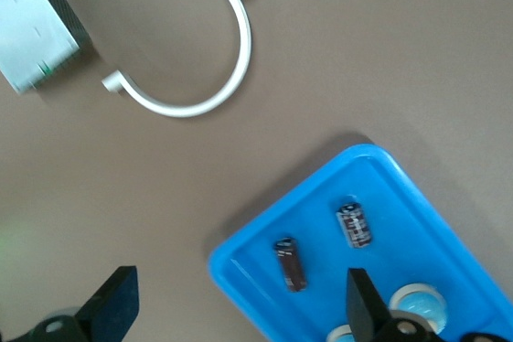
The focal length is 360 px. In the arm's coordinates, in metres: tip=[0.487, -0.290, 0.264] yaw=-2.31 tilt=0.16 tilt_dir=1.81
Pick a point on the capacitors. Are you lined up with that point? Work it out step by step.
Capacitors: pixel (290, 263)
Spot straight below the gripper: (275, 155)
Gap right in the picture ≈ 0.017 m
Gap up in the picture ≈ -0.129 m
Picture right, in the arm's axes = (cos(yaw), sin(yaw)) = (cos(-2.31), sin(-2.31)) = (-0.674, -0.739)
Picture up, in the arm's axes = (-sin(yaw), cos(yaw)) = (0.739, -0.674)
Move = gap right · picture right + gap up · picture up = 0.017 · (-0.674, -0.739) + (-0.129) · (0.739, -0.674) = (-0.107, 0.074) m
Target = tip + move = (0.487, -0.290) + (-0.107, 0.074) = (0.380, -0.216) m
Distance to move = √((-0.107)² + 0.074²) = 0.130 m
Lined up (within 0.02 m)? 0.130 ≥ 0.02, so no
